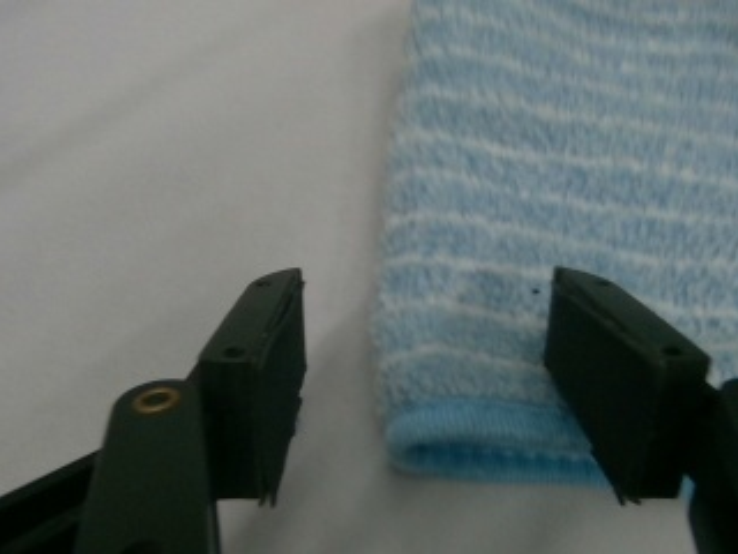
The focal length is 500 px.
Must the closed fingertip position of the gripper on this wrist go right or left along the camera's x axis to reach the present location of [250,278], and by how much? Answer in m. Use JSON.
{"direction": "left", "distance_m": 0.044}

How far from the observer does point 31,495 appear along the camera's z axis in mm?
60

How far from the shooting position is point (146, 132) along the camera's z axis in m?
0.155

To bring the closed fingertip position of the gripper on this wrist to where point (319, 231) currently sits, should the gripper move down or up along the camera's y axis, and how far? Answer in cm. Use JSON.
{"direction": "up", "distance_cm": 1.9}

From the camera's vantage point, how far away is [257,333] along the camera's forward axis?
0.248 ft

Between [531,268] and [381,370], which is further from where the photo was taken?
[531,268]

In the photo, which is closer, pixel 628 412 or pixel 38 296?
pixel 628 412

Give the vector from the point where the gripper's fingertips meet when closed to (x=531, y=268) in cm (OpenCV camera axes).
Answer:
(2.7, -0.8, 0.4)

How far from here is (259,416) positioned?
0.070m

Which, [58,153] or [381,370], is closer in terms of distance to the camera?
[381,370]

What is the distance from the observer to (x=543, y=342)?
0.338ft

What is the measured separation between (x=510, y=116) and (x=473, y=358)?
8.7 centimetres

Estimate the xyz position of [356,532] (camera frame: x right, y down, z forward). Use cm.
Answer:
(-0.3, 5.7, 11.1)

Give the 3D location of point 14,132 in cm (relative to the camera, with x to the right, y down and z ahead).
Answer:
(-10.8, -4.4, 15.1)

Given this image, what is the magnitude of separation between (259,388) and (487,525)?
0.074 m

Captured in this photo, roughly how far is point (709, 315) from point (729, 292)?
19mm

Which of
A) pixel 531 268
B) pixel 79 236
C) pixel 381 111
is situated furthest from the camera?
pixel 381 111

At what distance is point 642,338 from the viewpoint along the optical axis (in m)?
0.072

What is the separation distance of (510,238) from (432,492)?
63mm

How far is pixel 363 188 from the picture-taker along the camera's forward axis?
0.500ft

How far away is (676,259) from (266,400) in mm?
112

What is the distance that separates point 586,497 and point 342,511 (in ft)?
0.191

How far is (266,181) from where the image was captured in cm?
15.1

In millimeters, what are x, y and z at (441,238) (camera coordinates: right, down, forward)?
(16, -9, 113)

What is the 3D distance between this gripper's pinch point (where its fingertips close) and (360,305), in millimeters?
27

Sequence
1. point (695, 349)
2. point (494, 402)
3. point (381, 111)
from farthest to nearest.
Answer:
point (381, 111) → point (494, 402) → point (695, 349)

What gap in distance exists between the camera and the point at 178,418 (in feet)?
0.203
